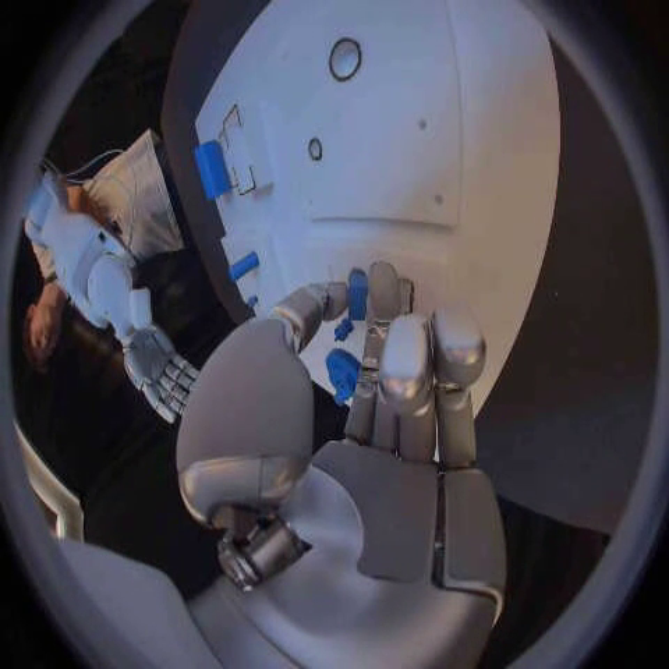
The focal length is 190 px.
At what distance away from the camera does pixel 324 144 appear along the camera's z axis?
0.335 feet

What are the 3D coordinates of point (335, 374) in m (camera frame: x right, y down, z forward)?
(-0.004, 0.039, 0.235)

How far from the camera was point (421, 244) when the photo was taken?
0.104 metres

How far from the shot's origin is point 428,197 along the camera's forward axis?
3.33 inches

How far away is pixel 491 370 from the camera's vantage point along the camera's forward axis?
4.39 inches

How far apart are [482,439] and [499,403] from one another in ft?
0.171

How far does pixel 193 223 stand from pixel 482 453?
690 millimetres

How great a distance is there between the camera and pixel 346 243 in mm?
138

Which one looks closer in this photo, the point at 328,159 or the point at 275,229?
the point at 328,159

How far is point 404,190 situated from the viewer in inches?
3.55

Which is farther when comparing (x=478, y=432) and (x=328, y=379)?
(x=328, y=379)

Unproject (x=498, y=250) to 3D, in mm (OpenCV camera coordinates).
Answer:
(88, -37, 78)

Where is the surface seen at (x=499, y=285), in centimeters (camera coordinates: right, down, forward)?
(9.4, -2.3, 8.5)

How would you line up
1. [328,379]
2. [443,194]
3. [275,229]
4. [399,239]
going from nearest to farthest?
[443,194], [399,239], [275,229], [328,379]

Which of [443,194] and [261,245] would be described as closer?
[443,194]

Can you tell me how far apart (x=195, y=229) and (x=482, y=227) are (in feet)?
1.900

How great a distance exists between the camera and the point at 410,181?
0.086 meters

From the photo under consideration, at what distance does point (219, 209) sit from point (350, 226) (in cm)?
26.5

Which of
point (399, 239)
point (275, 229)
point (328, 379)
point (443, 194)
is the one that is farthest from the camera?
point (328, 379)

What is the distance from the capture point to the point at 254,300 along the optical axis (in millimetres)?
288

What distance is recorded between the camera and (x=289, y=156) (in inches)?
5.06

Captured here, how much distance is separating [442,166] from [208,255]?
517mm

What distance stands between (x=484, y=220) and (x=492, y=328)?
0.055 meters
